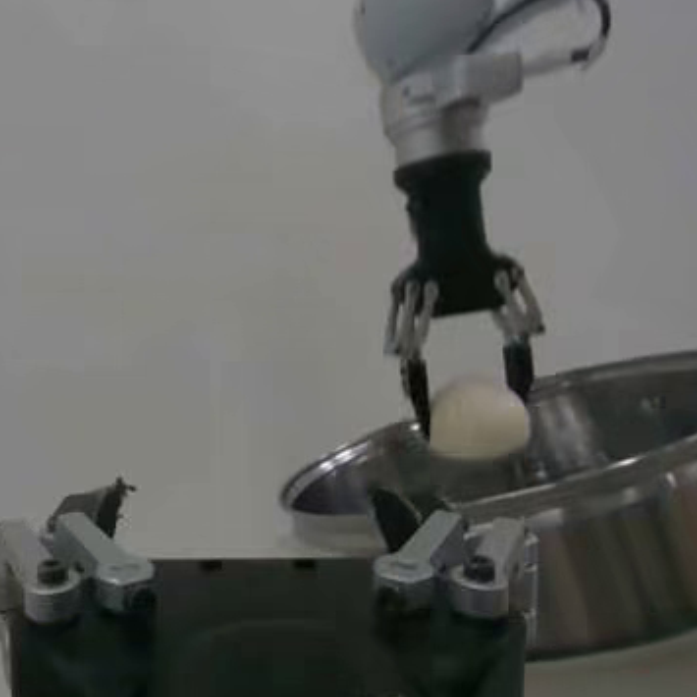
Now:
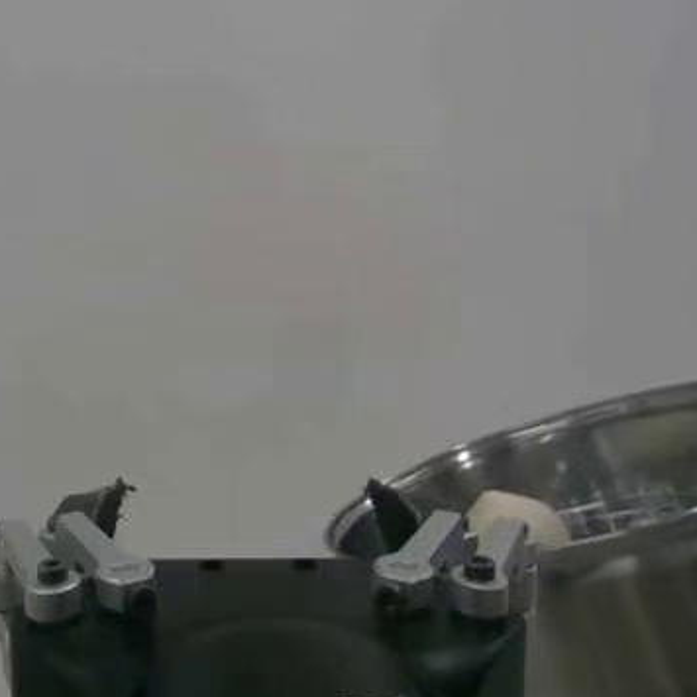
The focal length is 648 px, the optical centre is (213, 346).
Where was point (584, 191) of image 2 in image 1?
[543, 175]
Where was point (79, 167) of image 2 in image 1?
[47, 130]
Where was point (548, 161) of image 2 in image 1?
[510, 145]
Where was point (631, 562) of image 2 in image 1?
[558, 513]
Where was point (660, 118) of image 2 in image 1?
[618, 107]
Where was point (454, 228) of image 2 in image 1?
hidden
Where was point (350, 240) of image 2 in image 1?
[315, 214]
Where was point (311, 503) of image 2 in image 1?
[269, 471]
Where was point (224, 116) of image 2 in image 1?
[195, 85]
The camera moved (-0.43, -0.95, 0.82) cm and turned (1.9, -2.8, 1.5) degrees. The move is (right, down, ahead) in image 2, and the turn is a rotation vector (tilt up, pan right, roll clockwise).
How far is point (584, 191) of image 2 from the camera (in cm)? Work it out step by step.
Match in image 1: (543, 175)
Lens distortion: small
Without the rotation = (543, 175) rotated by (-1.9, 2.8, -1.5) degrees = (576, 184)
Parallax in x = 576 - 584 = -8 px, too small to triangulate
Depth by eye: about 74.6 cm
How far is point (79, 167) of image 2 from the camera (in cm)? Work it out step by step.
Match in image 1: (47, 130)
Lens distortion: small
Without the rotation = (47, 130) rotated by (-1.9, 2.8, -1.5) degrees = (77, 160)
Parallax in y = 160 - 167 = -7 px, too small to triangulate
Depth by eye: about 63.7 cm
